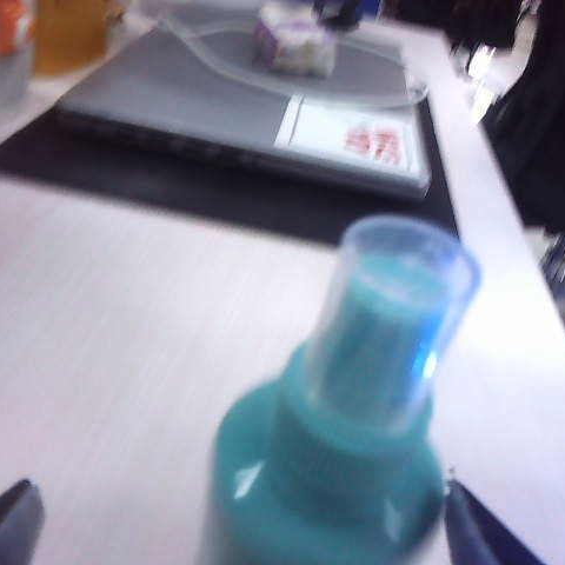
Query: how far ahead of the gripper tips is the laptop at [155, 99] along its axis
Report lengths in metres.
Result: Roughly 0.277 metres ahead of the tips.
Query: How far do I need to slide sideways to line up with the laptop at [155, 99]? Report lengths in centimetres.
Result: It comes to 7.6 centimetres to the left.
